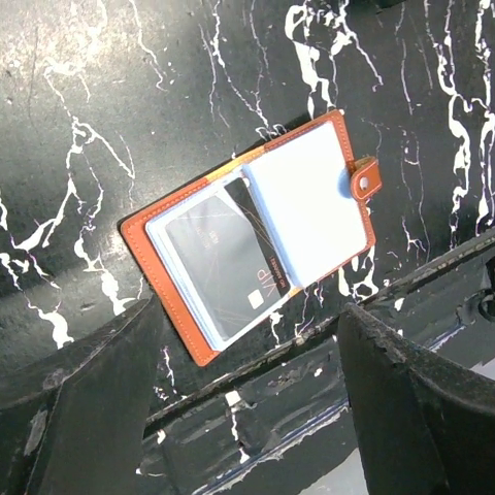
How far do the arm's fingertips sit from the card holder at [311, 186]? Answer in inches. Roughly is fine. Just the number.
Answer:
6
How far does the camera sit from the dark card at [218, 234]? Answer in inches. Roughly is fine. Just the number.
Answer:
10
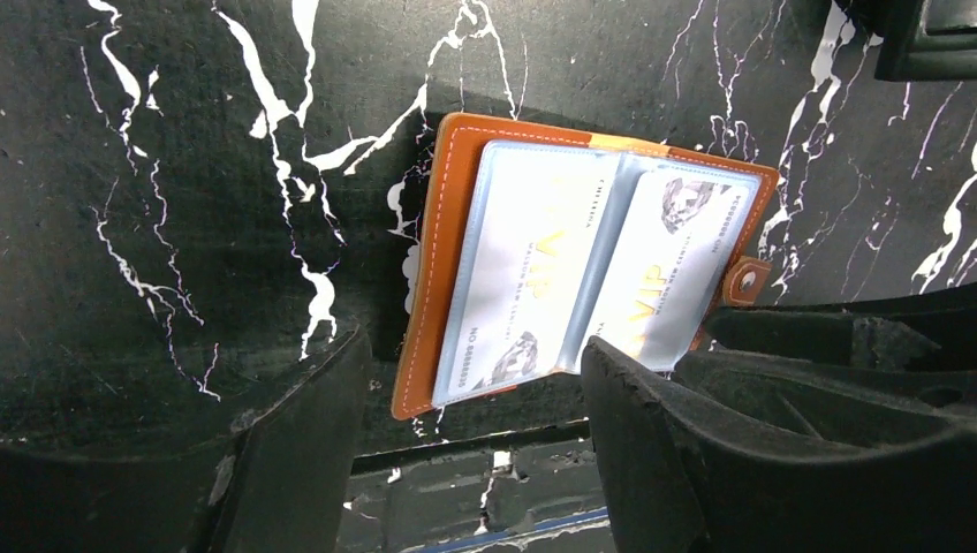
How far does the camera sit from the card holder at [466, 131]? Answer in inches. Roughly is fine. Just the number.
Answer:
5
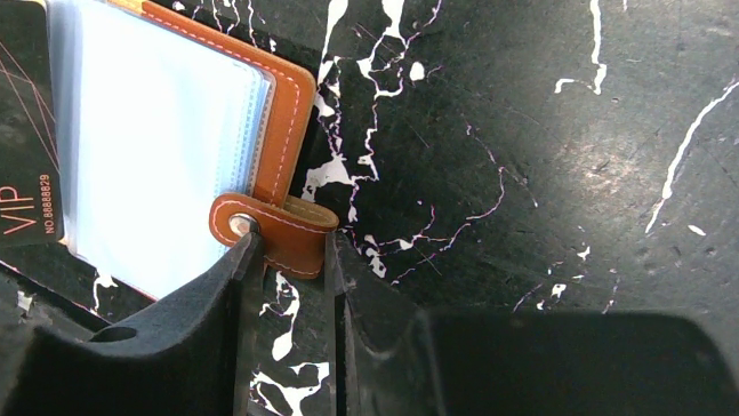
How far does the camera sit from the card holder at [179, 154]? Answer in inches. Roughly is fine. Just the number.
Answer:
6
